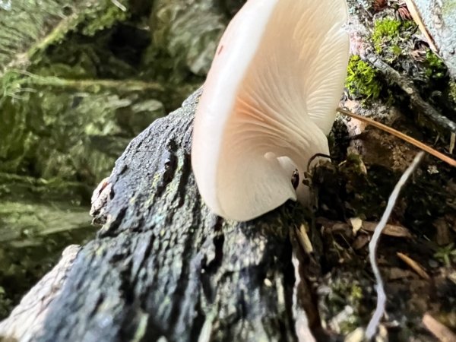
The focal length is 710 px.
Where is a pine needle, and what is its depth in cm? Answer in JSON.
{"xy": [375, 242], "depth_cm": 17.0}
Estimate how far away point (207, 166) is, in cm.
17.1
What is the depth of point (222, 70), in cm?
16.4
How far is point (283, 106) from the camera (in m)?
0.189
